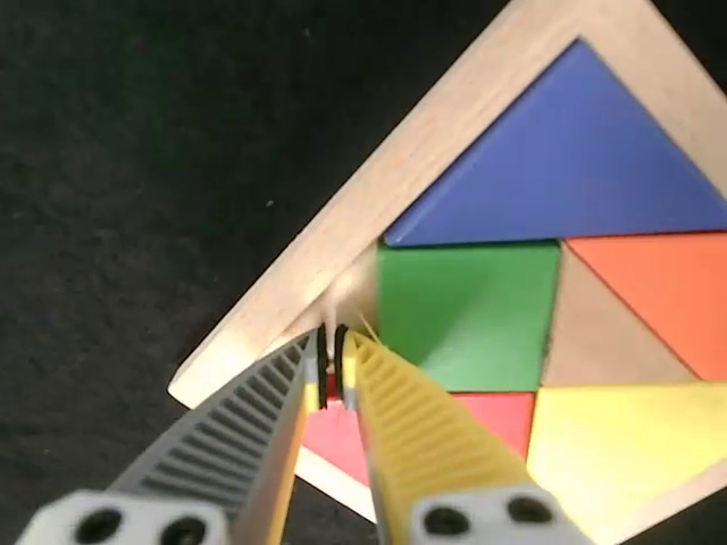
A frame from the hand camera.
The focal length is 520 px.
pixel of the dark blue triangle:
568,159
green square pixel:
466,312
